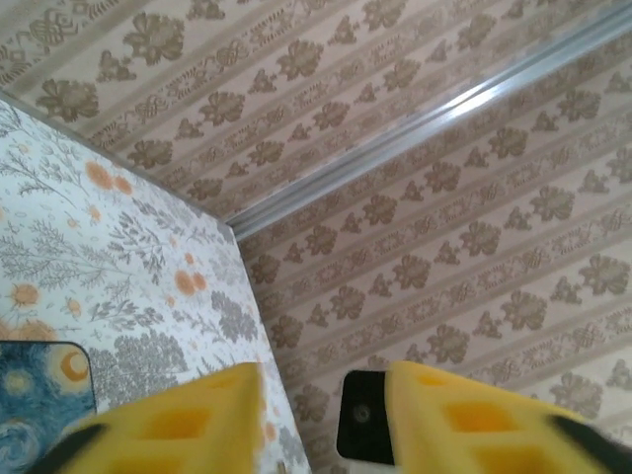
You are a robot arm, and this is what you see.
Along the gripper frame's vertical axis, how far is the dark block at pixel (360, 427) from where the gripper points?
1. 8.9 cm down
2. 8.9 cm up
1.
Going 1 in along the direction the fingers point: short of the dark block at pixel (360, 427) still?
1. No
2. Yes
2.
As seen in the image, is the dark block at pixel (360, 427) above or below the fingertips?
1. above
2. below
2.
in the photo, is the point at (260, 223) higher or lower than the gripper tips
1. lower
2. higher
2.
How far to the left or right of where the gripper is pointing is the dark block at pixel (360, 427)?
1.8 cm to the right
